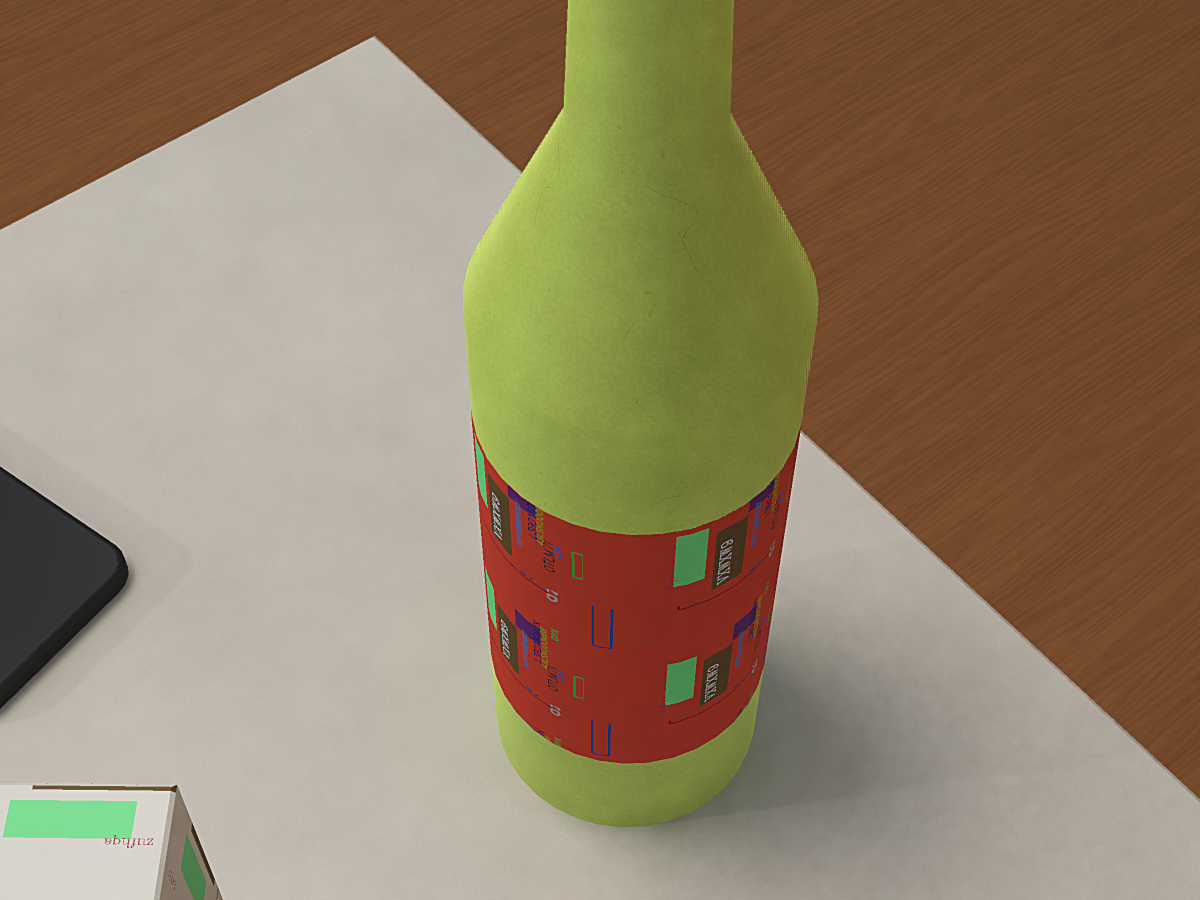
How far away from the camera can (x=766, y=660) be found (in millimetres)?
562

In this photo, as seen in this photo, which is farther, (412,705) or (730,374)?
(412,705)

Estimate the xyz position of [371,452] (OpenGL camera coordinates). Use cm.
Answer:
(-7.4, -0.1, -60.6)

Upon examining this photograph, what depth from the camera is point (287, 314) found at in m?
0.640

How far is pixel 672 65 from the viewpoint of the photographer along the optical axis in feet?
1.083

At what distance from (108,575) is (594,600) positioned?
0.657ft

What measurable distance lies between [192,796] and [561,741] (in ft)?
0.375

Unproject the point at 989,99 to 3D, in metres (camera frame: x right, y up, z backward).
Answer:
(0.382, 0.344, -1.847)

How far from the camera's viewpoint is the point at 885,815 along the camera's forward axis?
1.749 feet

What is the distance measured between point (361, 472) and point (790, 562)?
139 mm

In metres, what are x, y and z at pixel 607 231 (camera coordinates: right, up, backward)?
(0.001, 0.042, -0.358)

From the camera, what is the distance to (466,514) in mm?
592

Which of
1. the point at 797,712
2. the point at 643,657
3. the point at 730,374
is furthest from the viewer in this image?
the point at 797,712

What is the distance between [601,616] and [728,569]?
32 millimetres

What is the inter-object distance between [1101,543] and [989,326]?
239 mm

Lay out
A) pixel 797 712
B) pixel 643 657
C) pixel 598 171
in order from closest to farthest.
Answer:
pixel 598 171
pixel 643 657
pixel 797 712

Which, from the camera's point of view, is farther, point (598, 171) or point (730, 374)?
point (730, 374)

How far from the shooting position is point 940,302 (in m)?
1.693

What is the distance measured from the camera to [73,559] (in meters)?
0.572

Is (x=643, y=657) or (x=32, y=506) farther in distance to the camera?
(x=32, y=506)

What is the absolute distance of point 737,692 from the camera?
19.36 inches

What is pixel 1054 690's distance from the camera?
0.557 meters

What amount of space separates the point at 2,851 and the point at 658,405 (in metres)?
0.148
